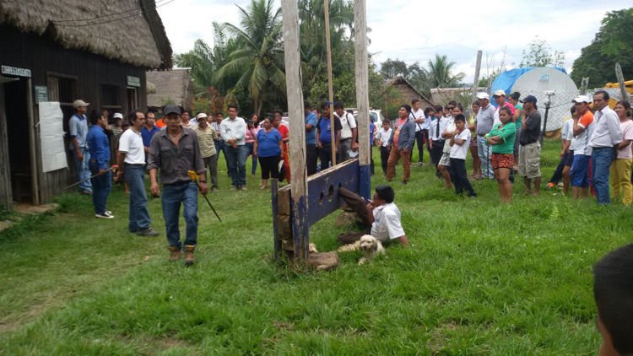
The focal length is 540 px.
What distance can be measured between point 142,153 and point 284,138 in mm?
4885

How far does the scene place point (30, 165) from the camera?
31.4ft

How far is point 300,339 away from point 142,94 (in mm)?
12408

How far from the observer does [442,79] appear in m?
44.3

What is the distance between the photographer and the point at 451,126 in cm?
988

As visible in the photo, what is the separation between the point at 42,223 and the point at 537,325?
24.0ft

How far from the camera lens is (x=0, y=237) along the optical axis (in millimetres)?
7293

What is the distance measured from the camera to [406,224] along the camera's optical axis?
6.93m

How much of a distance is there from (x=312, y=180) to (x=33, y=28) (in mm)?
6050

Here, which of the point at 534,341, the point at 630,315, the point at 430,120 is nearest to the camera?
the point at 630,315

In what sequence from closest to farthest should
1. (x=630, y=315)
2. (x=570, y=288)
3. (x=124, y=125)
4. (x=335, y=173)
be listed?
(x=630, y=315) → (x=570, y=288) → (x=335, y=173) → (x=124, y=125)

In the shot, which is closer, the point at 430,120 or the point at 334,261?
the point at 334,261

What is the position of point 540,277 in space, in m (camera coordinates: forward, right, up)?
(4.91, 2.03, -0.90)

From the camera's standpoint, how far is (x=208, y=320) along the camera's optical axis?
168 inches

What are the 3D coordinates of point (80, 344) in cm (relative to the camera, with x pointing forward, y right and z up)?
(384, -167, -118)

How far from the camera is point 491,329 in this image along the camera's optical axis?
3.98 metres

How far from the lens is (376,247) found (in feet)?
18.5

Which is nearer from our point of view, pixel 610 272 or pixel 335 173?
pixel 610 272

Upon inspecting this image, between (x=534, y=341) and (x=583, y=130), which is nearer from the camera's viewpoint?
(x=534, y=341)

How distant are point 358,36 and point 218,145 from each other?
6.63 metres

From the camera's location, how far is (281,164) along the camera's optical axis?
11438 mm

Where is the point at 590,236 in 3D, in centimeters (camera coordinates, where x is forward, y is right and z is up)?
(614, 310, -66)

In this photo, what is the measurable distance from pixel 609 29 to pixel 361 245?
131ft
